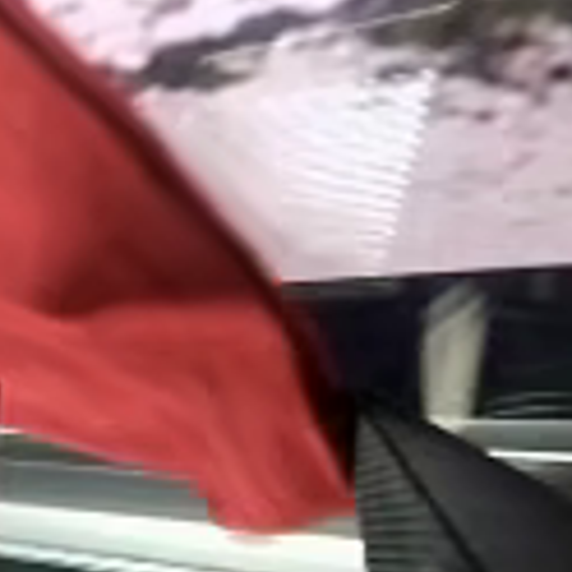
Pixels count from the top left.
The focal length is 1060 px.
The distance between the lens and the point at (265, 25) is one hundred twenty-one millimetres.
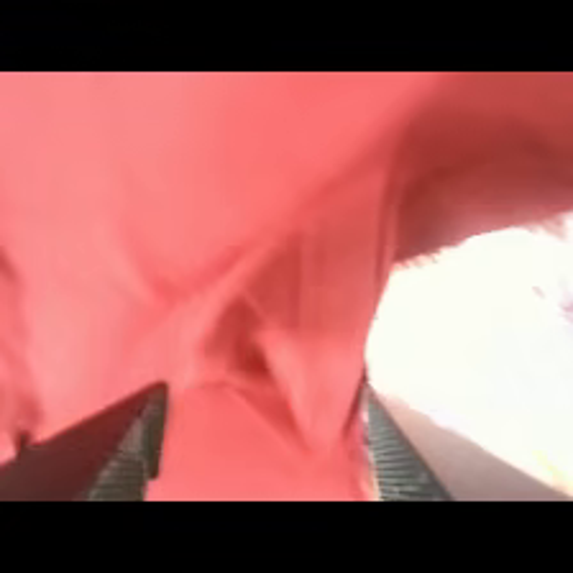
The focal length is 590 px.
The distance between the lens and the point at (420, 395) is two hundred sixteen millimetres.
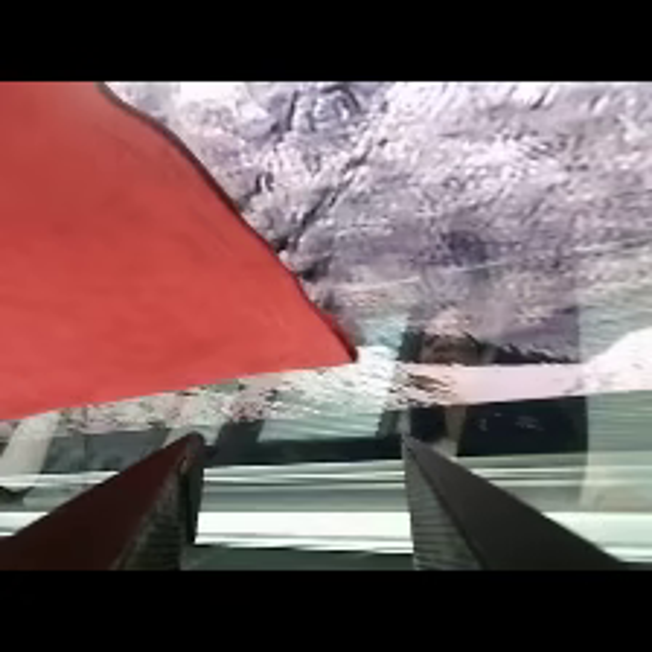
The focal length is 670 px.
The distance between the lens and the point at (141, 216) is two hundred fifty-eight millimetres.
